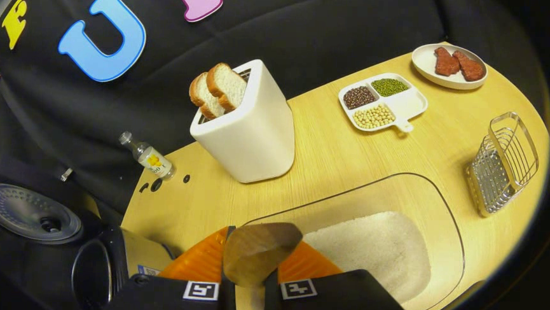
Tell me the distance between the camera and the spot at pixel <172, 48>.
About 0.417 m from the camera.
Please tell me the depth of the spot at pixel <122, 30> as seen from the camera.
Looks like 0.328 m.
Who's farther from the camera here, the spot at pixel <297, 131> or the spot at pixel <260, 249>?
The spot at pixel <297, 131> is farther.
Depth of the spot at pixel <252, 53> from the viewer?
Depth: 0.479 m.
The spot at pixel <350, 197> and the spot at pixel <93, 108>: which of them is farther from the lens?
The spot at pixel <93, 108> sits farther back.
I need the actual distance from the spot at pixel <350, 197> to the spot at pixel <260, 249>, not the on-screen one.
Close to 0.231 m.
